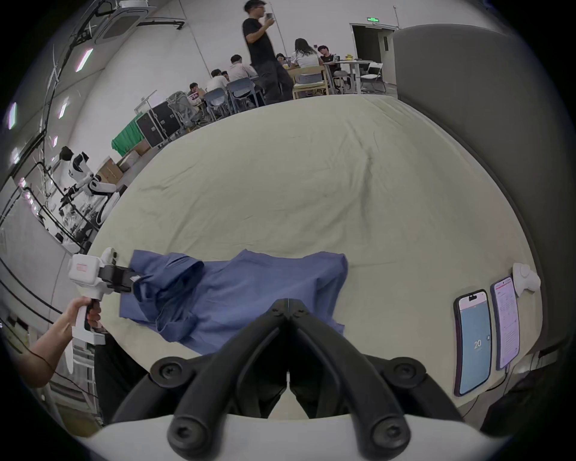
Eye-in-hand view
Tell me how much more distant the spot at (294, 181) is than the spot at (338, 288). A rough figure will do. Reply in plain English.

The depth gap between the spot at (338, 288) and the farther spot at (294, 181) is 172 mm.

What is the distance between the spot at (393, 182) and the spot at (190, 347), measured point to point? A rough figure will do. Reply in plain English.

The direct distance between the spot at (393, 182) and the spot at (190, 347) works out to 485 mm.

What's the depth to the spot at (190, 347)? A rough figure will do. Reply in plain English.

The camera sees the spot at (190, 347) at a depth of 184 mm.

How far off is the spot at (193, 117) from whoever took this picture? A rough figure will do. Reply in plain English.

The spot at (193, 117) lies at roughly 2777 mm from the camera.

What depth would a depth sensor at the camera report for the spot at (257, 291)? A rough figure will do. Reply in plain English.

The depth of the spot at (257, 291) is 213 mm.

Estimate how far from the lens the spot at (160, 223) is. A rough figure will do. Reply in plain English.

Looking through the camera, the spot at (160, 223) is about 440 mm away.

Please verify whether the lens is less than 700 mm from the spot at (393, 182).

Yes

